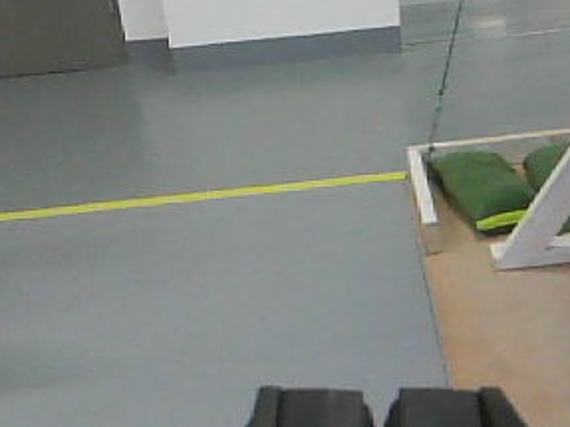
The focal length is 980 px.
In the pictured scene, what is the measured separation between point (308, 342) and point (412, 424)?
6.309ft

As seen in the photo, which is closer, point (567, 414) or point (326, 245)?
point (567, 414)

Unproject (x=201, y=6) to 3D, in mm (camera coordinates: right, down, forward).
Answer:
(-351, -879, 4204)

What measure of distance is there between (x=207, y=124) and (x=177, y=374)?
169.0 centimetres

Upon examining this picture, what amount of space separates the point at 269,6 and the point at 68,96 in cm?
91.2

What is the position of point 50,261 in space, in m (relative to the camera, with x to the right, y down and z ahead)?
(-0.599, 0.123, 2.600)

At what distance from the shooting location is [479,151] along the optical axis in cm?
267.6

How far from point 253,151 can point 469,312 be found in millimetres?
1360

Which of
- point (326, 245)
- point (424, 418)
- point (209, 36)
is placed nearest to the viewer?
point (424, 418)

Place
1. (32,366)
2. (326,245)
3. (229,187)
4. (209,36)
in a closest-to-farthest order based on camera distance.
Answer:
1. (32,366)
2. (326,245)
3. (229,187)
4. (209,36)

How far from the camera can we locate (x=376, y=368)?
6.191ft

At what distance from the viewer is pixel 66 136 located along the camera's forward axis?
11.961 ft

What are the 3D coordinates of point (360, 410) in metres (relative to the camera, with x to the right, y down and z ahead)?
(0.009, 0.024, 0.120)

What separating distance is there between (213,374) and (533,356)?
62.4 cm

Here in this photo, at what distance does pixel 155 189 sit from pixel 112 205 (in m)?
0.142

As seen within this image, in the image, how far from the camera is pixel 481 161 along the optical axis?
2.543 m

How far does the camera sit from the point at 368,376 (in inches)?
73.44

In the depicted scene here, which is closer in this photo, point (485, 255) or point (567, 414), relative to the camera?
point (567, 414)

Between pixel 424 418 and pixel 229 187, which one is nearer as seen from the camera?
pixel 424 418

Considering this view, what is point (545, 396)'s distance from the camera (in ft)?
5.537

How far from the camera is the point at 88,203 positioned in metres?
2.965

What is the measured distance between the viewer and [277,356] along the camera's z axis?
1983mm

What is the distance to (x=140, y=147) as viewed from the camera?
11.089ft
